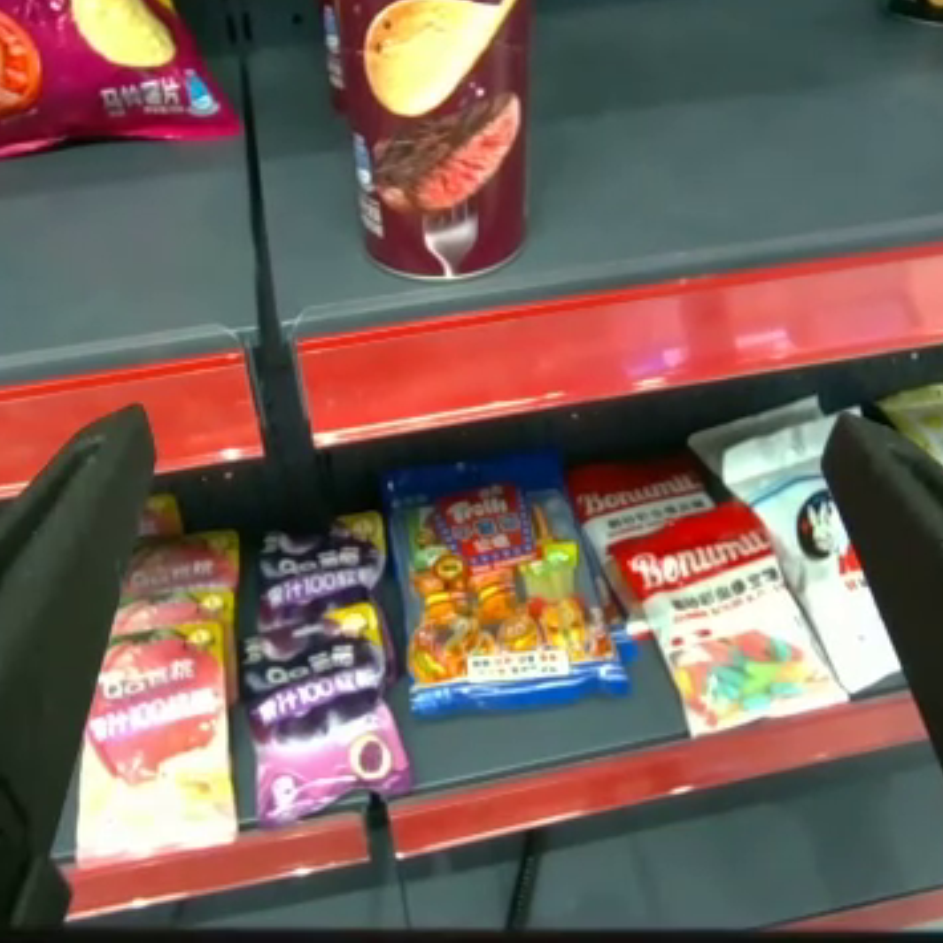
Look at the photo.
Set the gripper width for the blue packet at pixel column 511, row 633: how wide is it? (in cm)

Close to 15.4 cm.

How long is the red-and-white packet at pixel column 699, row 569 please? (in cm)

16.4 cm, roughly.

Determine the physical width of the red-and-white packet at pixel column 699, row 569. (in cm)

Approximately 11.1 cm.

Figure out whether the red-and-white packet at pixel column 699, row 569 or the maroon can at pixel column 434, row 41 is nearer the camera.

It's the maroon can.

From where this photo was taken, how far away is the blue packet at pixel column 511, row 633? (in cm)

It's 65.6 cm away.

